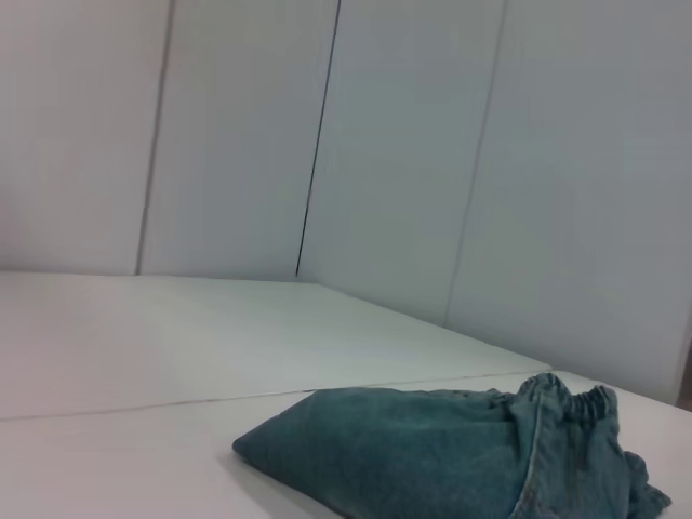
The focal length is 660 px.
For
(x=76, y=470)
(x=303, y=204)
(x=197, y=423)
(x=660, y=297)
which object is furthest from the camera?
(x=303, y=204)

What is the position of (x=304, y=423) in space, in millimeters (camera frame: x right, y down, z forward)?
(-22, 105, 433)

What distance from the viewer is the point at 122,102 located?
104.2 centimetres

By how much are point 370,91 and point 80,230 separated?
60.5cm

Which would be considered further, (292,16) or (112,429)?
(292,16)

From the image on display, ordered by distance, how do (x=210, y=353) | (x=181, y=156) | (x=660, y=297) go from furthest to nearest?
(x=181, y=156) → (x=660, y=297) → (x=210, y=353)

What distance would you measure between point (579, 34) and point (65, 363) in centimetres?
85.1

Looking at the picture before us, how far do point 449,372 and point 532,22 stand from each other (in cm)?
59.9

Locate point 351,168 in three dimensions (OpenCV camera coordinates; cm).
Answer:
(2.7, -19.2, 133.1)

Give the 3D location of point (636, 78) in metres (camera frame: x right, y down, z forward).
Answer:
(0.419, -0.260, 0.938)

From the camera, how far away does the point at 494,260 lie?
1.090m

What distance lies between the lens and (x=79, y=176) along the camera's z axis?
3.342 feet

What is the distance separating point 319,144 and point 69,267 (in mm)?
565

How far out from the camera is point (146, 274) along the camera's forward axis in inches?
44.70

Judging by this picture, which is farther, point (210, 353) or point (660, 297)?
point (660, 297)

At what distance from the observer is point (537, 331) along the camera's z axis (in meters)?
1.028

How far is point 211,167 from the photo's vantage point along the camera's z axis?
46.60 inches

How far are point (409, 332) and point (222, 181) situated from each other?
454 mm

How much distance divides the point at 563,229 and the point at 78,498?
820 millimetres

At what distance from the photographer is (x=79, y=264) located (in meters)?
1.046

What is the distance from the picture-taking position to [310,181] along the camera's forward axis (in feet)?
4.498

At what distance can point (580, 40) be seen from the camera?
1001 millimetres

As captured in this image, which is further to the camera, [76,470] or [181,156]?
[181,156]
